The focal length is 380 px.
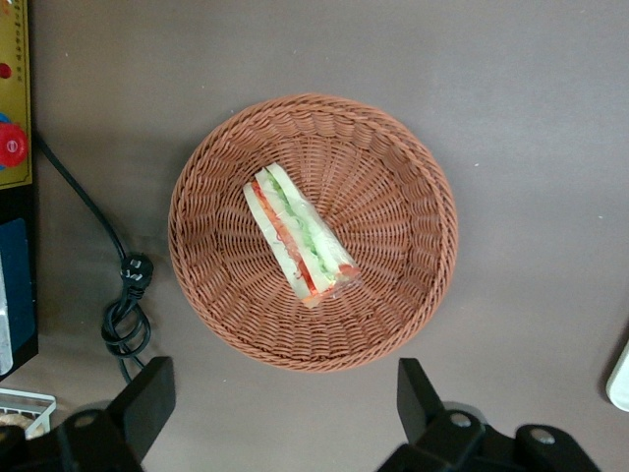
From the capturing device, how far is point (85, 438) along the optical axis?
9.6 centimetres

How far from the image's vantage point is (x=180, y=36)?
15.32 inches

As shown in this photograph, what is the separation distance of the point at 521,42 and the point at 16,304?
605 millimetres

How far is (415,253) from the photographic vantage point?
42.0cm

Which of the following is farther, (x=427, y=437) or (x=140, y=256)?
(x=140, y=256)

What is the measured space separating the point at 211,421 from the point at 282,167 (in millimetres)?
369

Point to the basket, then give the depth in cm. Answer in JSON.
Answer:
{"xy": [413, 187], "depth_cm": 38.8}

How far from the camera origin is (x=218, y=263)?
0.441 metres

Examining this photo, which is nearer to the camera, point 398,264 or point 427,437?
point 427,437

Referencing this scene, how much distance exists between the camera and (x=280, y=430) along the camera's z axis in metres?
0.527

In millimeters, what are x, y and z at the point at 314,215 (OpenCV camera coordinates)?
(-2, -24, 357)

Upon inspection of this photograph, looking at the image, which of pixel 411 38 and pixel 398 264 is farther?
pixel 398 264

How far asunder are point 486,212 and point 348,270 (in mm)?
193

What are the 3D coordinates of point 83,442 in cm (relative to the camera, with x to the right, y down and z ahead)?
(-5.8, 5.0, 9.4)

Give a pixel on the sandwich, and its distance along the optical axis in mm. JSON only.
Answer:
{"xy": [296, 234], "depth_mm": 342}

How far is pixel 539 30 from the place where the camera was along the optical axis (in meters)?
0.370

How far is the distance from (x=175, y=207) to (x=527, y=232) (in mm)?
383

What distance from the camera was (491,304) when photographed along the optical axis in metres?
0.455

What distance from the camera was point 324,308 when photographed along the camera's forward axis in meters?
0.451
